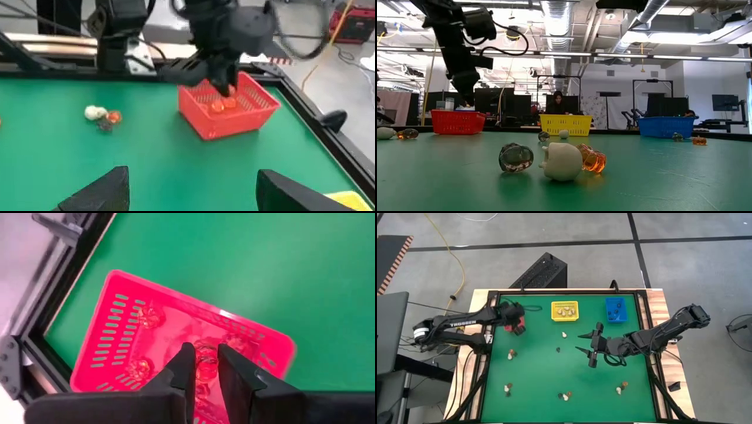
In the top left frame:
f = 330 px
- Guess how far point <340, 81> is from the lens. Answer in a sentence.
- The estimated depth of point <340, 81> from the camera is 292.1 centimeters.
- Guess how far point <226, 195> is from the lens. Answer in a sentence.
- The estimated depth of point <226, 195> from the camera is 44.9 centimeters.
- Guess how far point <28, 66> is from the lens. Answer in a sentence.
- The estimated depth of point <28, 66> from the camera is 55.4 centimeters.
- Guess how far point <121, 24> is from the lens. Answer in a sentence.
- The estimated depth of point <121, 24> from the camera is 55.2 centimeters.
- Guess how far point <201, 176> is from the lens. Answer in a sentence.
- The estimated depth of point <201, 176> from the camera is 46.7 centimeters.
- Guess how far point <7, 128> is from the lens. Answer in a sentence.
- The estimated depth of point <7, 128> from the camera is 45.3 centimeters.
